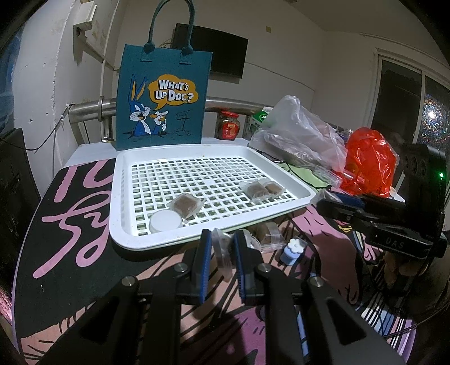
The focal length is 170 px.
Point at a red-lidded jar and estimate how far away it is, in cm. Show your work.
Pixel: (227, 124)
Edges: (216, 124), (240, 127)
Size in the image = sqrt((240 - 216)^2 + (127 - 124)^2) = 24 px
Actual size ≈ 8.3 cm
Distance = focal length * actual size / size in the image = 170 * 8.3 / 24 = 58.8 cm
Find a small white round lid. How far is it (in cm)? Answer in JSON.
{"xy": [166, 219], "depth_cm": 18.2}
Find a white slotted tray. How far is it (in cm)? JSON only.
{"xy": [150, 176], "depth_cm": 27.6}
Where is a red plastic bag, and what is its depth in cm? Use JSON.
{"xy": [364, 175], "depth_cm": 34.4}
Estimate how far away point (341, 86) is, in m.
1.640
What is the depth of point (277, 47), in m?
1.406
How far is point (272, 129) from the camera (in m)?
0.492
